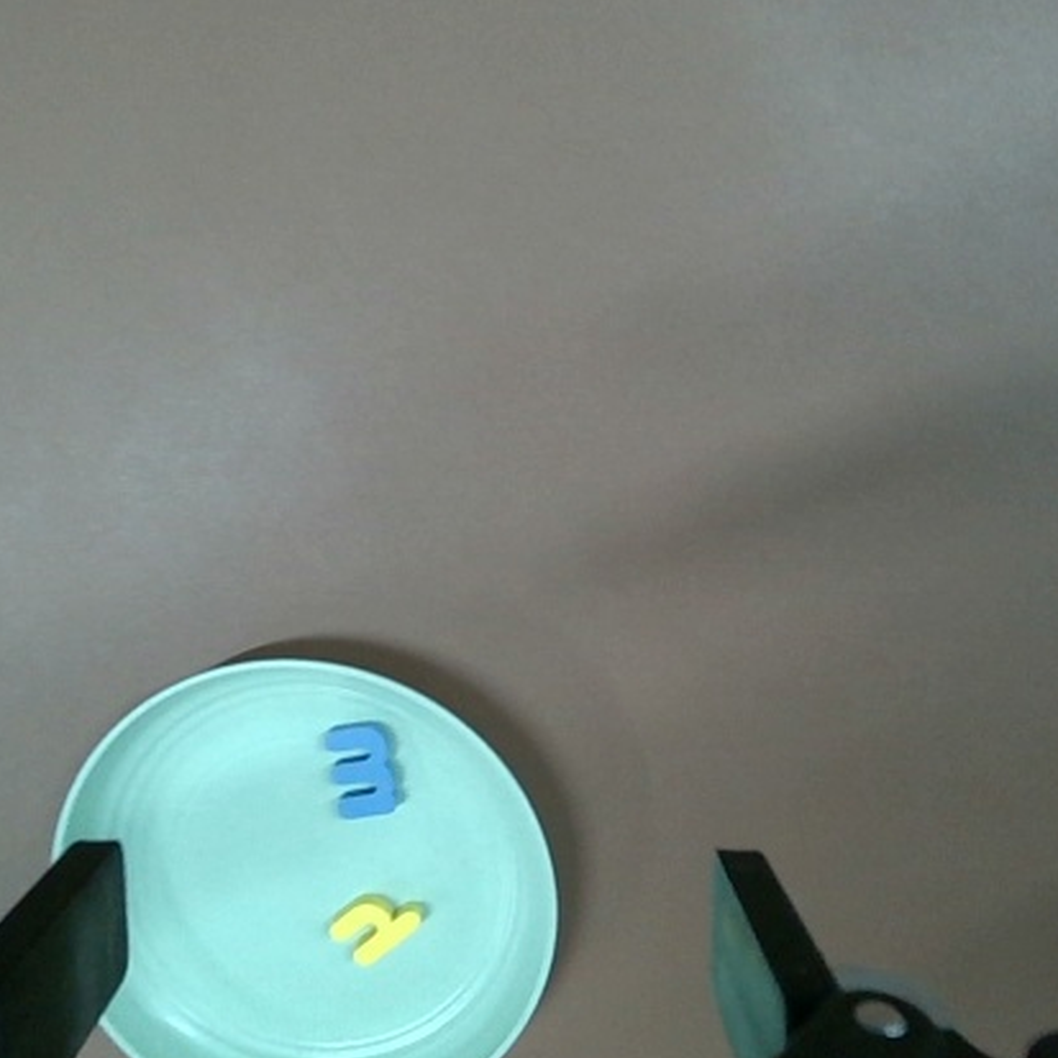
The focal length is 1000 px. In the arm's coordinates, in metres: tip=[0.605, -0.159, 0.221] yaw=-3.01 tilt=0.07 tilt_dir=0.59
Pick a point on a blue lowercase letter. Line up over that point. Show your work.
Blue lowercase letter: pixel (370, 769)
Going straight down, the gripper lands at: (494, 613)
Error right in the image ≈ -0.049 m
Error up in the image ≈ -0.060 m
Image right, in the arm's axes = (cos(yaw), sin(yaw)) = (cos(-3.01), sin(-3.01)) = (-0.991, -0.131)
Image up, in the arm's axes = (-sin(yaw), cos(yaw)) = (0.131, -0.991)
Move = error right · image right + error up · image up = -0.049 · (-0.991, -0.131) + (-0.060) · (0.131, -0.991) = (0.041, 0.066) m
Goal = tip + move = (0.605, -0.159) + (0.041, 0.066) = (0.646, -0.093) m
Length of the move = √(0.041² + 0.066²) = 0.078 m
Lined up already (within 0.02 m)? 0.078 ≥ 0.02, so no
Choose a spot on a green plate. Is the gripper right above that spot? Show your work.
Green plate: pixel (144, 795)
Going straight down, the gripper lands at: (494, 613)
Error right in the image ≈ -0.144 m
Error up in the image ≈ -0.074 m
Image right, in the arm's axes = (cos(yaw), sin(yaw)) = (cos(-3.01), sin(-3.01)) = (-0.991, -0.131)
Image up, in the arm's axes = (-sin(yaw), cos(yaw)) = (0.131, -0.991)
Move = error right · image right + error up · image up = -0.144 · (-0.991, -0.131) + (-0.074) · (0.131, -0.991) = (0.133, 0.092) m
Goal = tip + move = (0.605, -0.159) + (0.133, 0.092) = (0.738, -0.067) m
Length of the move = √(0.133² + 0.092²) = 0.162 m
Lined up (within 0.02 m)? 0.162 ≥ 0.02, so no
